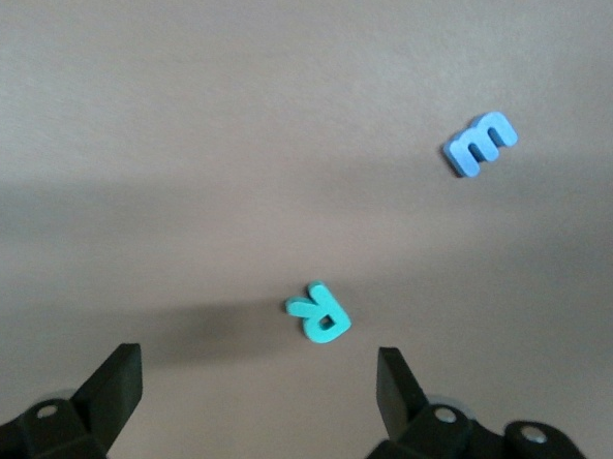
1. How much more forward travel do the fingers need to be level with the teal letter at (320, 313) (mm)?
Around 71 mm forward.
2. In the left-right direction, how far is the teal letter at (320, 313) from the fingers (mm)?
31 mm right, approximately.
